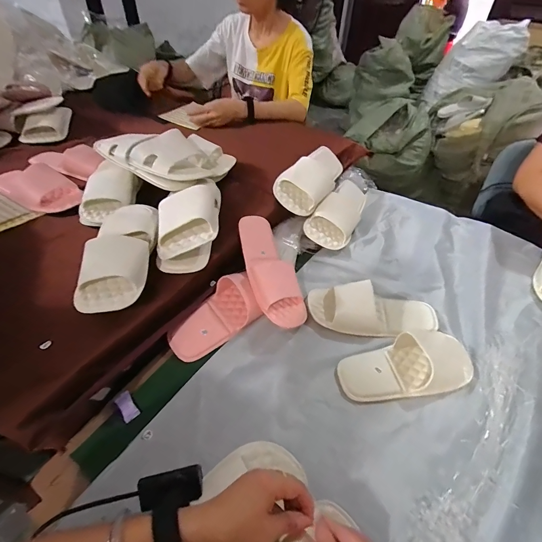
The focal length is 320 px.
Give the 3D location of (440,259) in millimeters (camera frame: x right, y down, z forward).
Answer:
(381, -26, 713)

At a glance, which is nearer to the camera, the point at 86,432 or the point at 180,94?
the point at 86,432

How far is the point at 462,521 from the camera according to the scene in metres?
0.385

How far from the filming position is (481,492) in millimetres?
405

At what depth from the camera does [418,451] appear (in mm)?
444

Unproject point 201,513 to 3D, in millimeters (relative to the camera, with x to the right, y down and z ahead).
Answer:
(-71, 245, 321)

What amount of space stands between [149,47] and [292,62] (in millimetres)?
1018

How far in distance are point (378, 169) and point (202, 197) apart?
5.139 feet

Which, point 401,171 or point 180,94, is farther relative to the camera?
point 401,171

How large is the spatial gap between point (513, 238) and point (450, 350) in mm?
458

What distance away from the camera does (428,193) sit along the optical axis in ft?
6.970

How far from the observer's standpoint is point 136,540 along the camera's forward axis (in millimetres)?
310

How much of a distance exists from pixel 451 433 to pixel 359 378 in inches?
5.63

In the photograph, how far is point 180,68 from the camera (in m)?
1.040

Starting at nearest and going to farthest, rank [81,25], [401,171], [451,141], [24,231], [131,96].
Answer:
[24,231] < [131,96] < [81,25] < [451,141] < [401,171]

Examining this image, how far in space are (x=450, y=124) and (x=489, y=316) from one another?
5.123 ft

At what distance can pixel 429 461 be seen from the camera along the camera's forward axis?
0.434m

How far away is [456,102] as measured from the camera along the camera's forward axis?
5.716 ft

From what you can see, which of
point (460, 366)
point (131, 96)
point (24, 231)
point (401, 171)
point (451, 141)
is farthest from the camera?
point (401, 171)

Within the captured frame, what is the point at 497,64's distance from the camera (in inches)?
80.02

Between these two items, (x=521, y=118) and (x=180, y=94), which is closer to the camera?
(x=180, y=94)

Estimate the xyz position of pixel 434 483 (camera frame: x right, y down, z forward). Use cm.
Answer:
(21.3, 27.8, 41.5)

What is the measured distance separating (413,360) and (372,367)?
75mm
